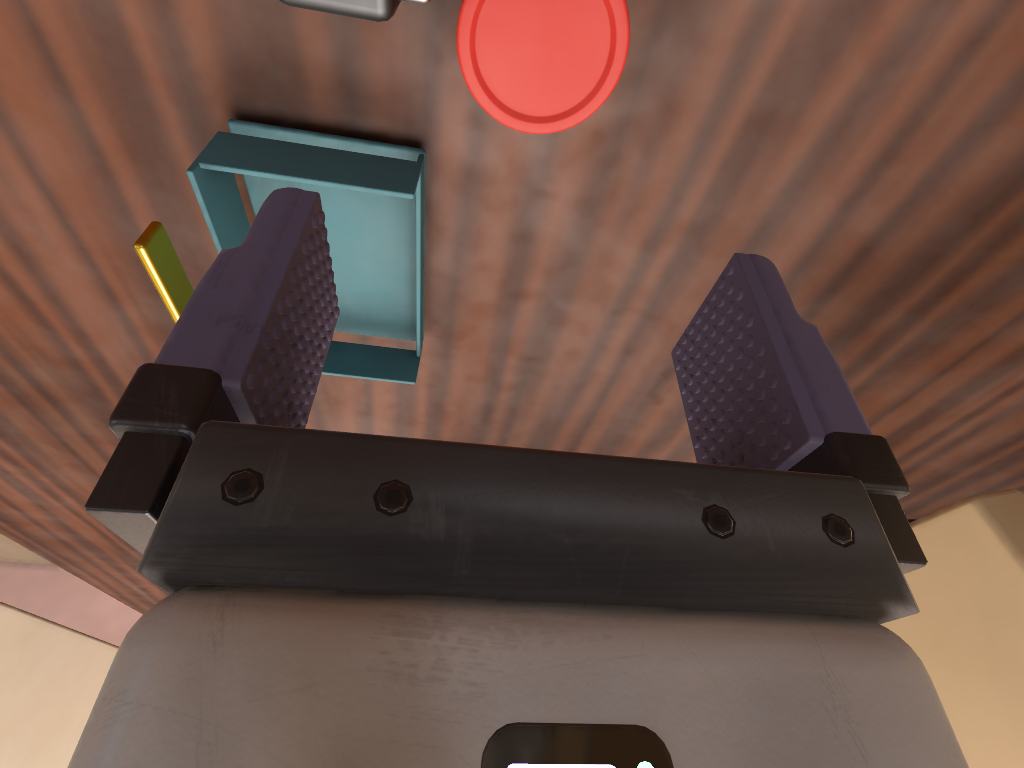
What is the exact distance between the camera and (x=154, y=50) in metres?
0.237

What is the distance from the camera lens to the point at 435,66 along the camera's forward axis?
0.784 ft

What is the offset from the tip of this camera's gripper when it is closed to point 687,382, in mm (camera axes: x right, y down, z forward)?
(44, 25, 6)

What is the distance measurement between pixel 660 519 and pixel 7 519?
99.6 cm

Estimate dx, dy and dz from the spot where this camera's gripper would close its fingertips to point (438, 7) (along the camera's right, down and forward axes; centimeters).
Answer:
(-3.5, -13.9, 9.2)

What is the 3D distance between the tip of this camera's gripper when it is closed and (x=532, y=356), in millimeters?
274

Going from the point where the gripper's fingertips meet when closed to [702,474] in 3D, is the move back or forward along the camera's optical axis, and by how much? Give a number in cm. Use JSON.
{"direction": "back", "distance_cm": 5.7}

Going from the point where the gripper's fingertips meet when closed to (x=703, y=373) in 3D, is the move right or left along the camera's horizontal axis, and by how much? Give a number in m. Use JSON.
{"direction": "right", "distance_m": 0.045}

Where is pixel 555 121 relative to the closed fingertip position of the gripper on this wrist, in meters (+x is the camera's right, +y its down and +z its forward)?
(0.015, -0.083, 0.080)

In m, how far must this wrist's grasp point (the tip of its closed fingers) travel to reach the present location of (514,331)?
0.252

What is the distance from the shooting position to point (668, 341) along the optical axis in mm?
384

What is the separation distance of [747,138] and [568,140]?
93mm

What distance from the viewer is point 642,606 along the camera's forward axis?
63 millimetres

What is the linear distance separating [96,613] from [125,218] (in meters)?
4.164

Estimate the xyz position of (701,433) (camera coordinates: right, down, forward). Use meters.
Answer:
(0.047, 0.012, 0.125)

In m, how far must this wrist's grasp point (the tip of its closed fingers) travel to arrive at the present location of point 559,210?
0.187

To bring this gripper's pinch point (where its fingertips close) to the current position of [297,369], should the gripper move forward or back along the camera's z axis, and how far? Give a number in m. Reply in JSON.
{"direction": "back", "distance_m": 0.025}

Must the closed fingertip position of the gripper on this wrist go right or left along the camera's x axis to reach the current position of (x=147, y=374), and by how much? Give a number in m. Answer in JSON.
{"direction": "left", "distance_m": 0.056}

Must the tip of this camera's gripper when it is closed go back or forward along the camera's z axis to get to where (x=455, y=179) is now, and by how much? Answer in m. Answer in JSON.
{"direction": "forward", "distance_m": 0.155}

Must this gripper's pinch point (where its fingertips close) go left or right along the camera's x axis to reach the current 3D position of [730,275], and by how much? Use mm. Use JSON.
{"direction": "right", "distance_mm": 49}
